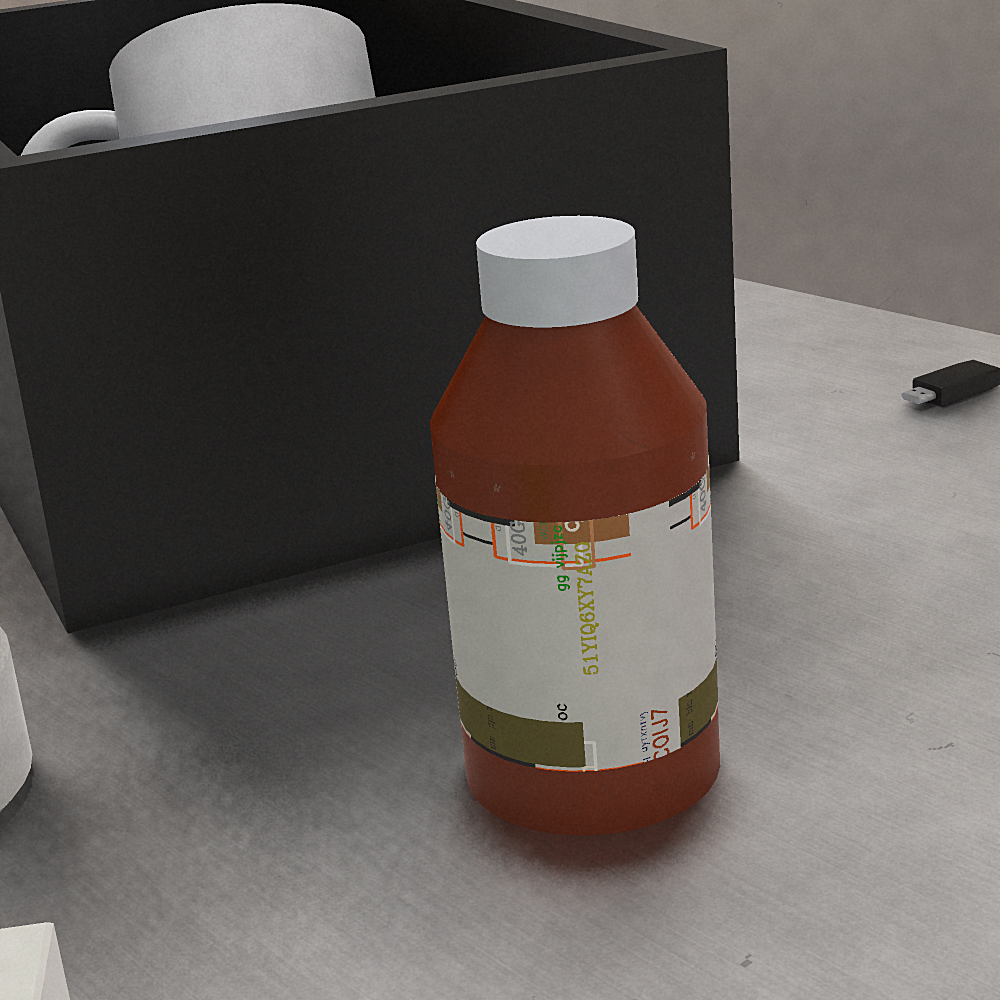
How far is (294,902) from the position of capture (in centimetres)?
35.0

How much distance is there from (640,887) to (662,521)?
70 mm

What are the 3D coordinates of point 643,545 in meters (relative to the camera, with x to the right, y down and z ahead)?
(0.027, 0.009, 0.341)

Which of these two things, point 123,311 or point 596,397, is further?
point 123,311

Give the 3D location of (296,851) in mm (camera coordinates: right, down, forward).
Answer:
(-41, 71, 366)

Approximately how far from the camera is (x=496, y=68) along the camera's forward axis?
1.980 feet

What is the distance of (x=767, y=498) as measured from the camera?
50.9 cm

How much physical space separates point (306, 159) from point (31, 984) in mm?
231

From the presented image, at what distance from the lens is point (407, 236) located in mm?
468

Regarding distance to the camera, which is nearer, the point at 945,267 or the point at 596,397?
the point at 596,397

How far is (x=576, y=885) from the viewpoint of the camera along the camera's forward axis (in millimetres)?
348

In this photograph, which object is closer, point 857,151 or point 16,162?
point 16,162

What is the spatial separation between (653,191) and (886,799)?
0.643ft

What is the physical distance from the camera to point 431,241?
0.472 m

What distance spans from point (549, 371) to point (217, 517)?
163 mm

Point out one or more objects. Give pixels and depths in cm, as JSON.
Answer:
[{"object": "plug", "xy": [953, 383], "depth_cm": 56.2}]

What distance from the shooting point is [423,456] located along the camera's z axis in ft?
1.613

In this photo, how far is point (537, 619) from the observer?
1.133 feet
